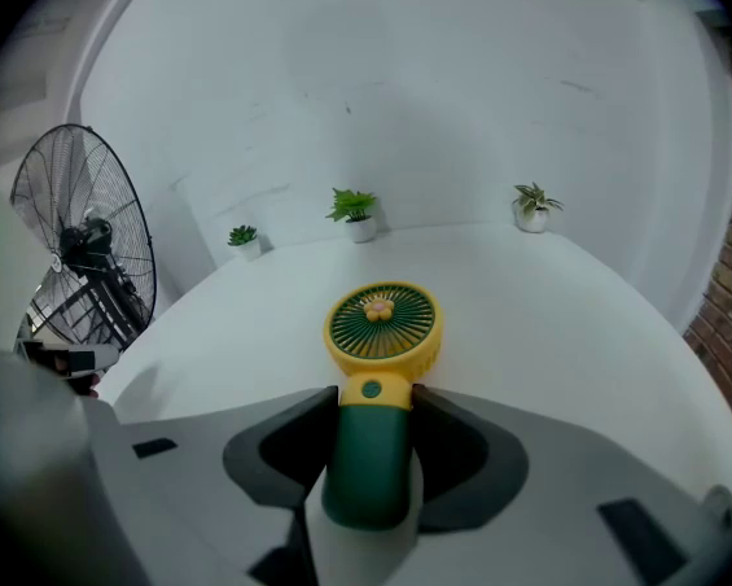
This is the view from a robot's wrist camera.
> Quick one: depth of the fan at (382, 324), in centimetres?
11.8 cm.
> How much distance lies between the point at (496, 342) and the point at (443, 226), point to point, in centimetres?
29.6 cm.
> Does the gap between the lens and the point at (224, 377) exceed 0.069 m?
Yes.
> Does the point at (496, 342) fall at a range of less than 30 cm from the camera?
Yes.
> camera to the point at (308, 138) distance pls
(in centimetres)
32.4 cm.
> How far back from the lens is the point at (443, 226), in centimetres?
36.7 cm.
